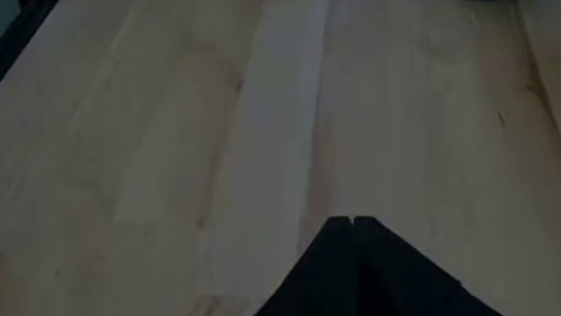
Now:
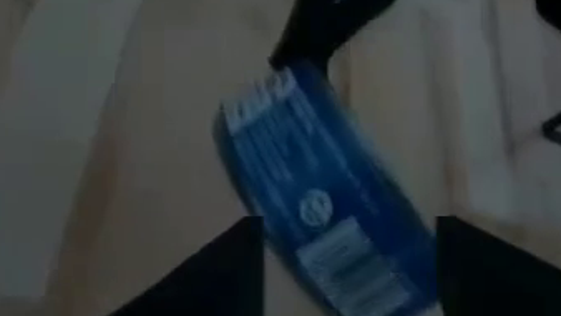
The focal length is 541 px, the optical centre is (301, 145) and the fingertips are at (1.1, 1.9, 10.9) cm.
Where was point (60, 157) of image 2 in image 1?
[281, 181]
